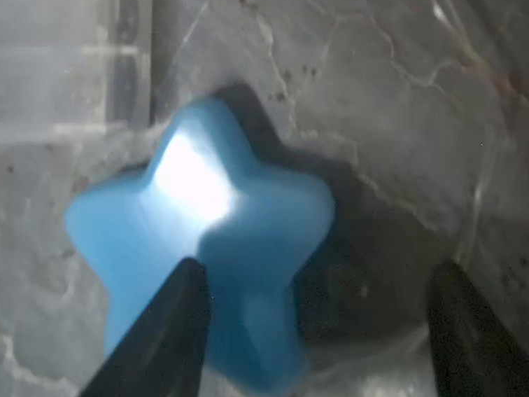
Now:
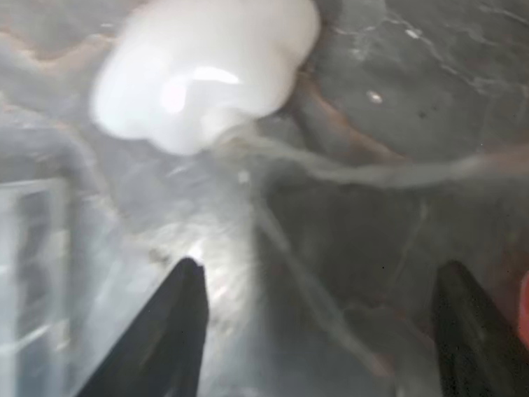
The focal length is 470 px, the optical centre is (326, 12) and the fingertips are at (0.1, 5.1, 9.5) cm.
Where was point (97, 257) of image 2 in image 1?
out of view
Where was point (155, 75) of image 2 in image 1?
out of view
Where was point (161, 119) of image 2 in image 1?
out of view
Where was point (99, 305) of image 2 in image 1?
[184, 45]
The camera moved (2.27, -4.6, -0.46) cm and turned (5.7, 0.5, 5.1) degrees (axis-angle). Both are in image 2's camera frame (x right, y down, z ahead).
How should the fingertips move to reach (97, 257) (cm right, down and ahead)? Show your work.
Same point in image 1: out of view, so can't triangulate
Depth ≈ 11.9 cm
Right of the camera ≈ -5.8 cm
Down from the camera ≈ 5.8 cm
Offset = (right, down, depth) - fingertips = (-5.8, 5.8, 11.9) - (0.1, 5.1, 9.5) = (-5.9, 0.7, 2.4) cm
Would the fingertips close on that exact spot? no
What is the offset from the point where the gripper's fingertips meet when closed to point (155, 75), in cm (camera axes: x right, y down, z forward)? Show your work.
Same point in image 1: out of view, so can't triangulate
Depth ≈ 10.3 cm
Right of the camera = (x - centre x) × depth / focal length = (155 - 326) × 10.3 / 470 = -3.7 cm
Down from the camera = (y - centre y) × depth / focal length = (75 - 12) × 10.3 / 470 = 1.4 cm
Offset = (right, down, depth) - fingertips = (-3.7, 1.4, 10.3) - (0.1, 5.1, 9.5) = (-3.8, -3.7, 0.8) cm
Would the fingertips close on that exact spot? no
